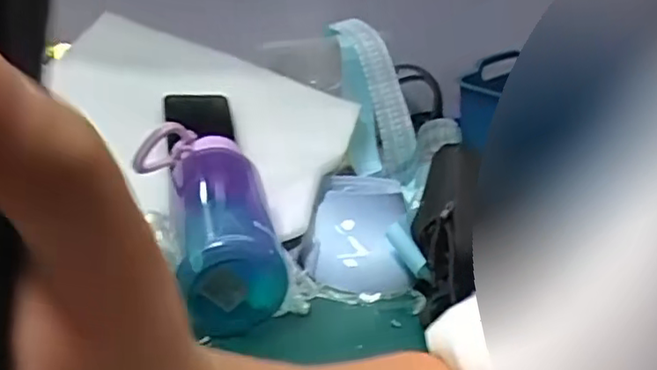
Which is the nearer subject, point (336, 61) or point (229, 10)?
point (229, 10)

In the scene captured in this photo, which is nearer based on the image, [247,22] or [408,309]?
[408,309]

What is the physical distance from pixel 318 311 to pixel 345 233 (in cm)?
8.4

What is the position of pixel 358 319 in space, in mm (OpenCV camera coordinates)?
(26, 116, 560)

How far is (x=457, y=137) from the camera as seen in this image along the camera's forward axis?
0.960 m

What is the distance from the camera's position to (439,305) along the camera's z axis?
54.1cm

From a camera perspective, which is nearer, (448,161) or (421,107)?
(448,161)

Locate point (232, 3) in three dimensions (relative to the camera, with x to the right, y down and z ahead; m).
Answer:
(-0.097, -0.184, 0.653)

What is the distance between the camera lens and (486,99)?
36.48 inches

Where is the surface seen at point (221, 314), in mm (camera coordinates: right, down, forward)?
(-81, 97, 488)

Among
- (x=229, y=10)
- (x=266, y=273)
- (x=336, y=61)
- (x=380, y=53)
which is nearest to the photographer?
(x=266, y=273)

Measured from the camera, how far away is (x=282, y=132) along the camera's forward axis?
36.32 inches

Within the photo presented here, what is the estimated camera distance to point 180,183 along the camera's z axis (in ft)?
1.988

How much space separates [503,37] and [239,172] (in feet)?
2.413

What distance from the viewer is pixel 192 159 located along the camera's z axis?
603 millimetres

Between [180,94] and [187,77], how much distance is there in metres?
0.022

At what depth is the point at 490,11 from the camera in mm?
1077

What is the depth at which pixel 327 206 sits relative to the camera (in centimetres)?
61.5

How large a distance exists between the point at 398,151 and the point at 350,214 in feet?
0.925

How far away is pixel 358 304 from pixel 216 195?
0.167 metres

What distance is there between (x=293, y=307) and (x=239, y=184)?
0.442 ft

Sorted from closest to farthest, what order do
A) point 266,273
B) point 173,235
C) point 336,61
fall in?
point 266,273 → point 173,235 → point 336,61

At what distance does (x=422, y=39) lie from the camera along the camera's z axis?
964mm
